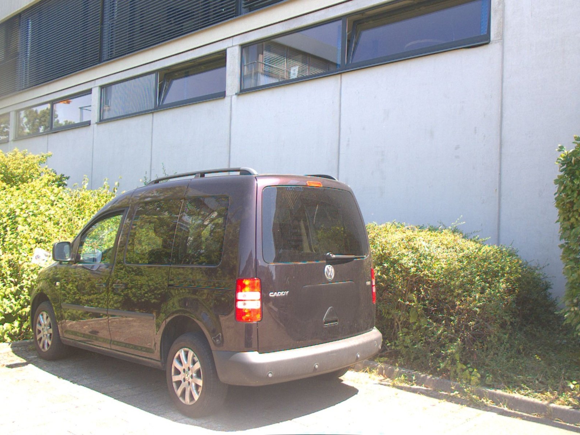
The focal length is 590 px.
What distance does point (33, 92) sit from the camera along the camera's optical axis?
18.8m

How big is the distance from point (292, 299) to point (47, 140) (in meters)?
15.8

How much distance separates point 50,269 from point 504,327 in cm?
500

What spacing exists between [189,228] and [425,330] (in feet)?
8.44

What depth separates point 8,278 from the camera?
737 cm

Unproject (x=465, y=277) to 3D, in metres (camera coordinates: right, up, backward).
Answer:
(1.65, -0.54, -5.47)

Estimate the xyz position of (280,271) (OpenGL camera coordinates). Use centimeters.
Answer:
(-7, -38, -431)

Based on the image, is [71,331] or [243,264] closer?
[243,264]

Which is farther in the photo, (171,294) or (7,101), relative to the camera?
(7,101)

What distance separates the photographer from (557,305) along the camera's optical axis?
23.7 feet

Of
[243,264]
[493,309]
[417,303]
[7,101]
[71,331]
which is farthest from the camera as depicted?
[7,101]

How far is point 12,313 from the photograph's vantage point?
23.8ft

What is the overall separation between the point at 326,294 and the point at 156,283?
55.8 inches

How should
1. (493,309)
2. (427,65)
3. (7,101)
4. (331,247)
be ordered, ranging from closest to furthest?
(331,247), (493,309), (427,65), (7,101)

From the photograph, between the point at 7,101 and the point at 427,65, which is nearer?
the point at 427,65

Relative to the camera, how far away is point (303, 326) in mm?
4457

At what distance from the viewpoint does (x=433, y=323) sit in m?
5.65

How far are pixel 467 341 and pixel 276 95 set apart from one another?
267 inches

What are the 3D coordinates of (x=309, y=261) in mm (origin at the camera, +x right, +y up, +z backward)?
(151, -323, -4544)

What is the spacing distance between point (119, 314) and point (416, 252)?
2.92 metres

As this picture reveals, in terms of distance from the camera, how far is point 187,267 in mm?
4556

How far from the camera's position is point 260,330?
412 centimetres

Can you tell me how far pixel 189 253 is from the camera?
15.9ft
